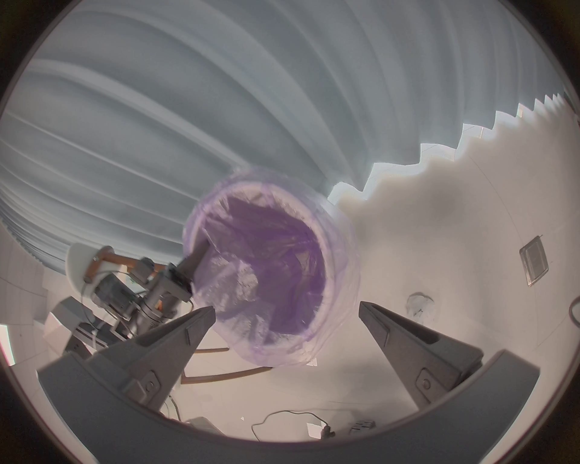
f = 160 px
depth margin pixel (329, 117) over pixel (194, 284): 4 inches.
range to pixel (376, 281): 18 inches.
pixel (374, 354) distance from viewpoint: 15 inches.
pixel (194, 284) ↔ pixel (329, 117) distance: 17 inches.
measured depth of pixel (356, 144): 16 inches.
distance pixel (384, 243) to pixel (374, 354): 14 inches.
